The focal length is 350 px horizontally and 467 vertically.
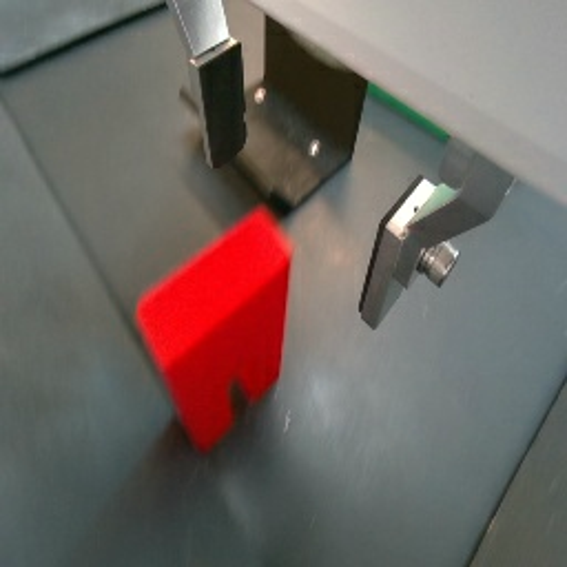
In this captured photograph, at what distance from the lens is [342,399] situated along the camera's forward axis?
0.227m

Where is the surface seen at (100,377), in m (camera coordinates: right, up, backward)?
(-0.098, -0.039, -0.191)

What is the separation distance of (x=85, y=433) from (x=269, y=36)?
0.971 ft

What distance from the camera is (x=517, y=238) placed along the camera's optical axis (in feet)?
0.957

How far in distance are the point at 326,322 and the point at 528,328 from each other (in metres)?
0.151

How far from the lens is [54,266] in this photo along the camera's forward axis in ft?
0.740

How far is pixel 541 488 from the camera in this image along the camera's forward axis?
7.54 inches

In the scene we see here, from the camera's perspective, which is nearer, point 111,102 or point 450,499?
point 450,499

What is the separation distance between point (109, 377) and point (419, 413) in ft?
0.630

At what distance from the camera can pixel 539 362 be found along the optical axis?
24.4 centimetres

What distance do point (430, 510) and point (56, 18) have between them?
19.13 inches

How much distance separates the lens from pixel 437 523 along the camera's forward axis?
0.649 ft

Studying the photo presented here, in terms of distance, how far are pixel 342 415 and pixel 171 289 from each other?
0.439 ft

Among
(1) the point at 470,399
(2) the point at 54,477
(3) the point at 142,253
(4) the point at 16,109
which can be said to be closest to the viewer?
(2) the point at 54,477

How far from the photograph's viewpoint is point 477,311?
26.0 centimetres

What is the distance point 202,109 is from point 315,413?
151mm

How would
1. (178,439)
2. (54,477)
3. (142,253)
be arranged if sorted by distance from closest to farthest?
(54,477) → (178,439) → (142,253)

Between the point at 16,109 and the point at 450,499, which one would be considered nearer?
the point at 450,499

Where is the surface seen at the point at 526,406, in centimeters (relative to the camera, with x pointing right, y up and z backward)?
(16.7, -6.2, -23.0)

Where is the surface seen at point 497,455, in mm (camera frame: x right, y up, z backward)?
(139, -81, -216)

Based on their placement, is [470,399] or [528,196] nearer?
[470,399]

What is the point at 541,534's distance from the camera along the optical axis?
6.96 inches

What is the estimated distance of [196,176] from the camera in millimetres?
307
